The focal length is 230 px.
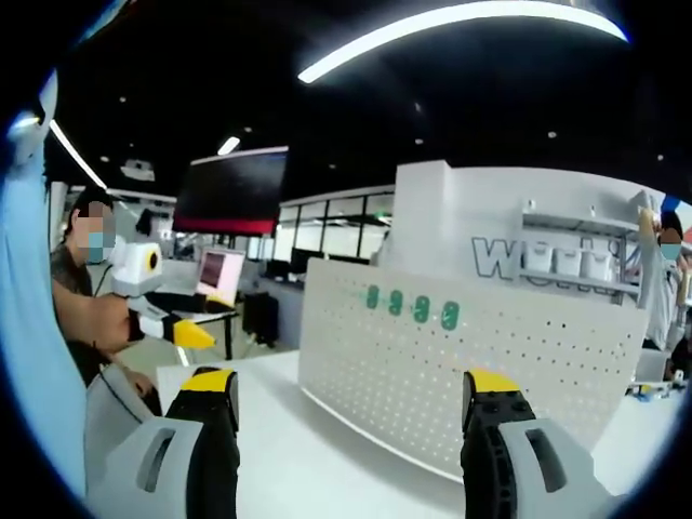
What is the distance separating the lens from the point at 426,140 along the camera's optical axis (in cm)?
232.4

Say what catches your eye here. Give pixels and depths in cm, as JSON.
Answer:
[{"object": "dark wall screen", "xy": [233, 195], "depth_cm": 76.7}]

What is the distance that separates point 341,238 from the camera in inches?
173.71

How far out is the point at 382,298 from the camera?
414 millimetres

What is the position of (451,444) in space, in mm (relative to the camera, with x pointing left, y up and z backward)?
(-177, -310, -282)

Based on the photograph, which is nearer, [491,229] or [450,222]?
[491,229]

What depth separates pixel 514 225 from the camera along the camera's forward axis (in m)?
2.129

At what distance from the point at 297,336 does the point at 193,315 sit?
2.323 metres

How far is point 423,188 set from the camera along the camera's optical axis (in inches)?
106.98

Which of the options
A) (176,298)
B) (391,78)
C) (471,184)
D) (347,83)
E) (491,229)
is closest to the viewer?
(176,298)

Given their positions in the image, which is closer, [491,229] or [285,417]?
[285,417]

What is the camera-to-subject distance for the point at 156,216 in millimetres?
3542

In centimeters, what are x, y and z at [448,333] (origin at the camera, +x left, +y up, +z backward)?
(-15.2, -10.2, -32.3)

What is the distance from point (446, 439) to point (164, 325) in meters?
0.454

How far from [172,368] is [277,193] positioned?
26.68 inches

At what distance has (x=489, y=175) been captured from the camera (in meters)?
2.317

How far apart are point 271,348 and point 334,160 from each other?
2853mm

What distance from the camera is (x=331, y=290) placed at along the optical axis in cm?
51.1
